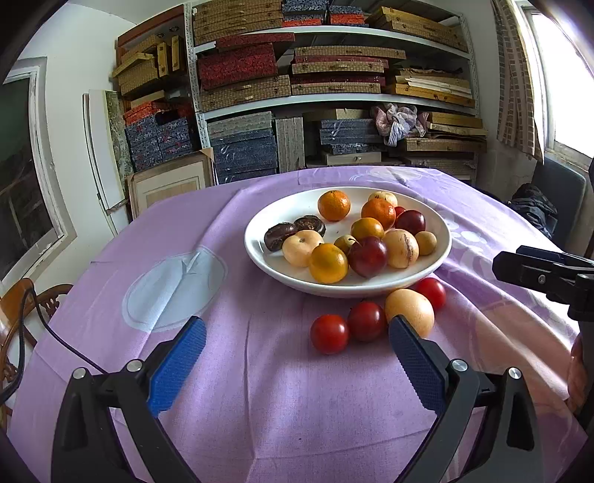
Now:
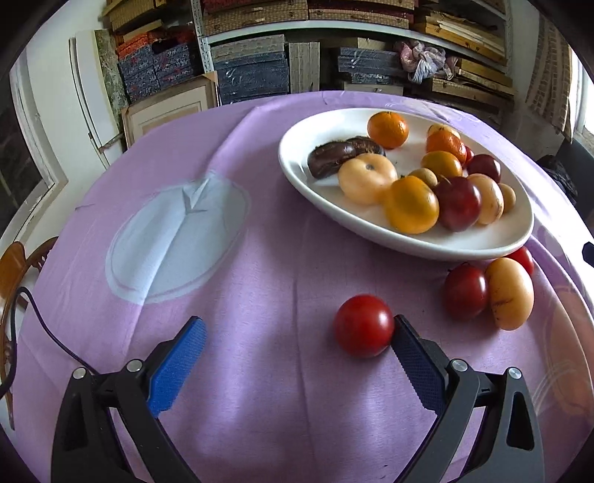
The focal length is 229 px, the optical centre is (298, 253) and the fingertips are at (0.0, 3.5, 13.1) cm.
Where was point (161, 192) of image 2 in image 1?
[166, 260]
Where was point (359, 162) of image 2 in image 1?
[295, 237]
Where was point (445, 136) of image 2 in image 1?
[374, 204]
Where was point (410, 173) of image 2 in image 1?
[336, 239]
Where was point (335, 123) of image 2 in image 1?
[292, 205]
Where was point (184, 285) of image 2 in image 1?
[179, 321]
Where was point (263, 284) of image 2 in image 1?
[229, 322]
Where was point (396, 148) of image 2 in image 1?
[341, 219]
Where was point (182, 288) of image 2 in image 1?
[178, 323]
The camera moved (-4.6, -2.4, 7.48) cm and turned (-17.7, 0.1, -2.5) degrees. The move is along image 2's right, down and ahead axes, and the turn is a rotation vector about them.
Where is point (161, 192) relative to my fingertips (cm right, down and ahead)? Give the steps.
In image 1: (166, 260)
Lens distortion: too large to triangulate
Depth ≈ 23.1 cm
Right of the camera ≈ -16.4 cm
Down from the camera ≈ -7.2 cm
From the fingertips = (right, down, depth) − fingertips = (-16.4, -7.2, 23.1) − (0.0, 3.5, 13.1) = (-16.4, -10.7, 10.0) cm
Is that point where the fingertips would close? no
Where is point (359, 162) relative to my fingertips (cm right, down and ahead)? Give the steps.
In image 1: (295, 237)
Lens distortion: too large to triangulate
Depth ≈ 15.5 cm
Right of the camera ≈ 4.5 cm
Down from the camera ≈ -6.7 cm
From the fingertips = (right, down, depth) − fingertips = (4.5, -6.7, 15.5) − (0.0, 3.5, 13.1) = (4.5, -10.2, 2.4) cm
Is that point where the fingertips would close? no
